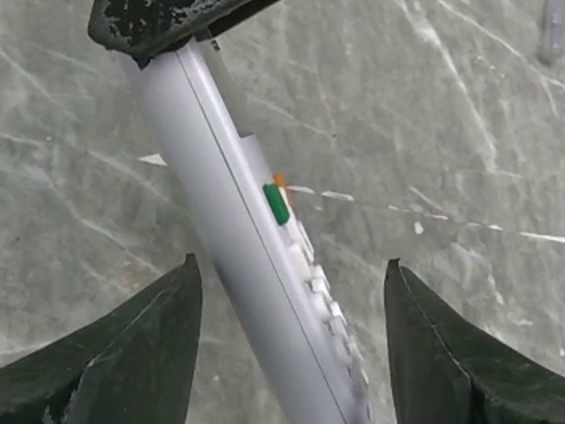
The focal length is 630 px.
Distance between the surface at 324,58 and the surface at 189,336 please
Roughly 22.9 cm
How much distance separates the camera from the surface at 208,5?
Roughly 12.2 cm
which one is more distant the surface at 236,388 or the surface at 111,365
The surface at 236,388
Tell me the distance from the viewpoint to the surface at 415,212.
Roughly 34.1 cm
